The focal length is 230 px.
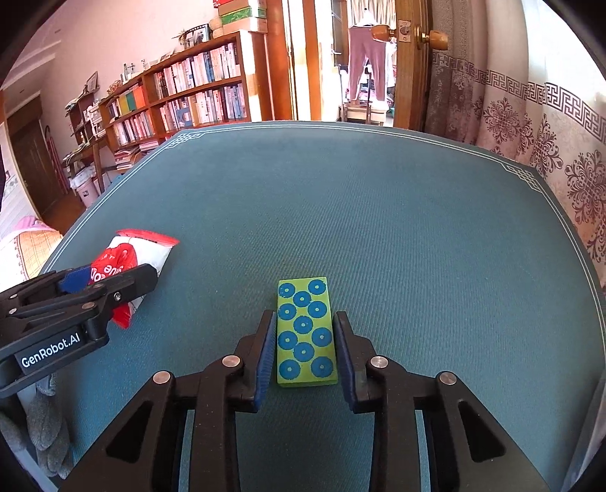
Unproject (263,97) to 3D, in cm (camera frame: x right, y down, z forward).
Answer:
(-22.1, -87.9, 106.0)

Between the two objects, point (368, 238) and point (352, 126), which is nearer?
point (368, 238)

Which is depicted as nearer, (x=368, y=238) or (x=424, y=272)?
(x=424, y=272)

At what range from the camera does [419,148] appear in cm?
27.7

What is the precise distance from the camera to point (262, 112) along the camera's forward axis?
1093 mm

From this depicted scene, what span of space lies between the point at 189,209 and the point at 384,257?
7.53 inches

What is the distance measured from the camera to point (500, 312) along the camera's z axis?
11.7cm

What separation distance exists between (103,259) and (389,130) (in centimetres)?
40.6

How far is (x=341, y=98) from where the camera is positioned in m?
2.46

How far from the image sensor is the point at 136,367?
0.369 ft

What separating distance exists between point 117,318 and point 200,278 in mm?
70

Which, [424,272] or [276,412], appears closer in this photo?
[276,412]

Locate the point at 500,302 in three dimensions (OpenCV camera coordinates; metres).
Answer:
(0.143, 0.033, 0.122)

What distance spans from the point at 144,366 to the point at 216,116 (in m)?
1.41

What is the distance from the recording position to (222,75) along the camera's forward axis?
929 mm

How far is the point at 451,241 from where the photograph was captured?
0.16 meters

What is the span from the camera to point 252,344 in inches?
3.51

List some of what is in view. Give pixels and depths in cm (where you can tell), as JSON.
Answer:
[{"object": "packet", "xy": [139, 251], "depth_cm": 13.1}, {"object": "grey cloth", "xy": [49, 427]}, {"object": "mat", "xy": [378, 211], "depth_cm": 19.1}]
